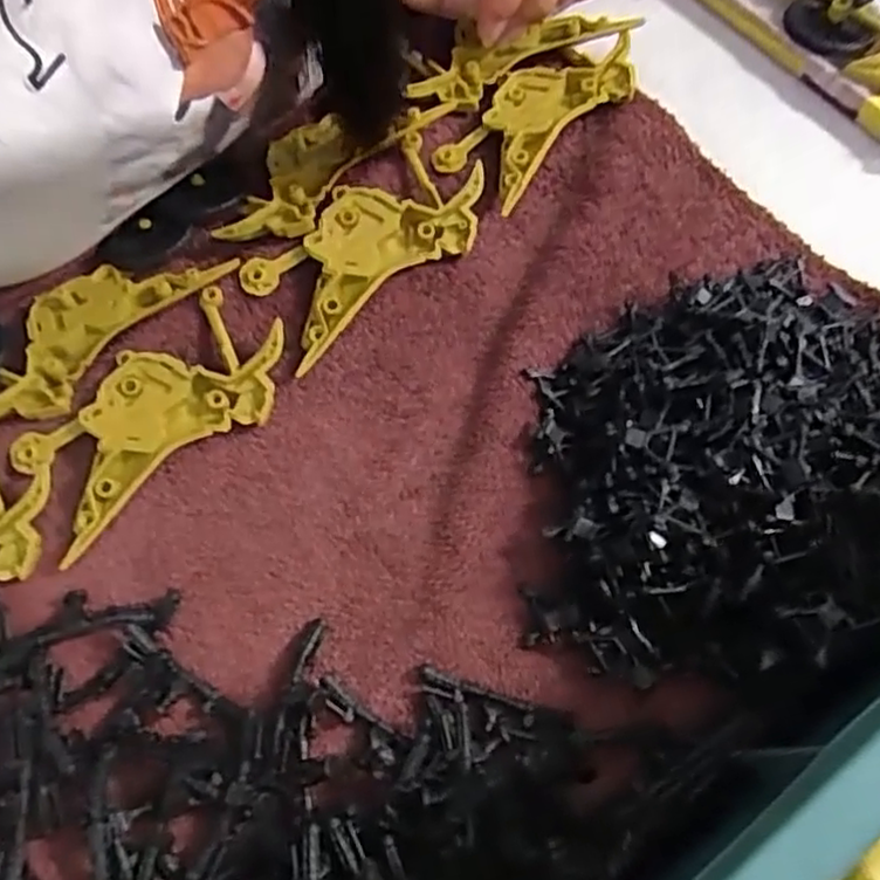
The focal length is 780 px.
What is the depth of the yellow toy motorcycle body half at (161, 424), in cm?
27.8
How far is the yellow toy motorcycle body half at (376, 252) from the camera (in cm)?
30.2
